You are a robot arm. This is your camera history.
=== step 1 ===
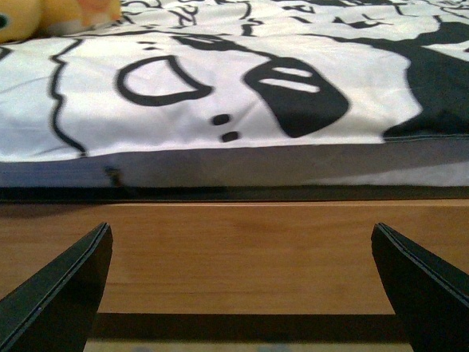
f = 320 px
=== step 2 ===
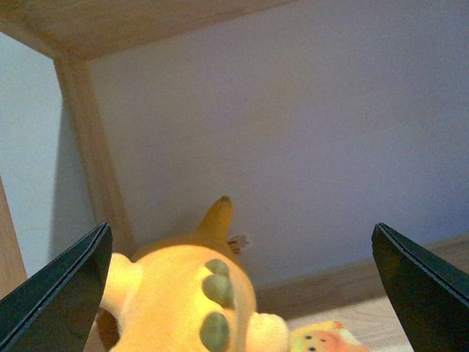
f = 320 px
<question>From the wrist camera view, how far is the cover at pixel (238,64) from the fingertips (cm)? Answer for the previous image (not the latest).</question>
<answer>17.3 centimeters</answer>
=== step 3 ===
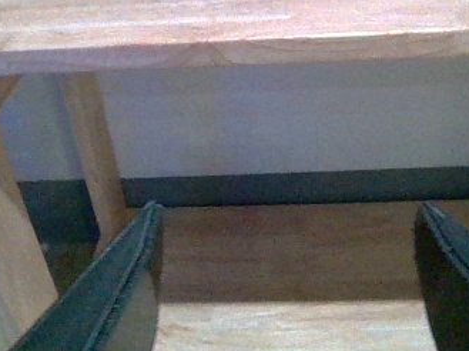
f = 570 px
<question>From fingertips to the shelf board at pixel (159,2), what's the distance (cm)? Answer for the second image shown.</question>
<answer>30.0 centimeters</answer>
